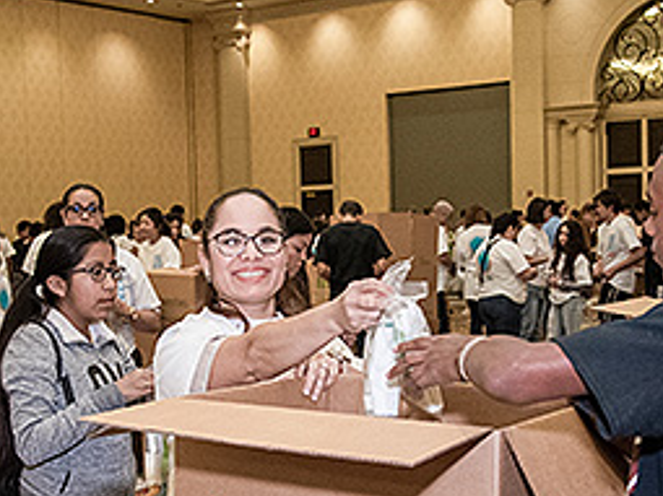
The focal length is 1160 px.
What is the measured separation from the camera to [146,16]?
18.3m

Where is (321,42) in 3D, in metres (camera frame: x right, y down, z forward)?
(-0.16, -3.04, 17.56)

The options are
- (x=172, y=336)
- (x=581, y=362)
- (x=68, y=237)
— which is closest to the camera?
(x=581, y=362)

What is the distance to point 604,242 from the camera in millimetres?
11014

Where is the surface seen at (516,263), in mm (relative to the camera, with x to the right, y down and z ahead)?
(1582, 139, 10005)

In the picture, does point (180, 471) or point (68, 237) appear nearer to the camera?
point (180, 471)

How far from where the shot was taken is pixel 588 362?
1284mm

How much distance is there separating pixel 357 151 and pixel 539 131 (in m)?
3.13

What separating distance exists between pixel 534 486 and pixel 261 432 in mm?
332

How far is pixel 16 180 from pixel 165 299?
10162mm

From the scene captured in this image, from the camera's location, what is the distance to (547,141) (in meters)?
15.1

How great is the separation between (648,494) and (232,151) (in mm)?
17466

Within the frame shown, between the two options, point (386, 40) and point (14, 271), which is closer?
point (14, 271)

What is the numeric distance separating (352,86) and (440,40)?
5.26 ft

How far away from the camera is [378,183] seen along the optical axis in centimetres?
1707

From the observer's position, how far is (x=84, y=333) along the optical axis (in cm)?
280

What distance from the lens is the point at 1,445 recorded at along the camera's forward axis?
270cm

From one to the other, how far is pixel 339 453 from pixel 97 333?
166 cm

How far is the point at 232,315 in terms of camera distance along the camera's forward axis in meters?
2.24

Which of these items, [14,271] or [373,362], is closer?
[373,362]

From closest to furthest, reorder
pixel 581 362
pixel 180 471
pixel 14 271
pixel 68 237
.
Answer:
pixel 581 362 → pixel 180 471 → pixel 68 237 → pixel 14 271

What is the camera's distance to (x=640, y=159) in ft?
48.2

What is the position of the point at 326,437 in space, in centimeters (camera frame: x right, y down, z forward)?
(-1, 22, 135)
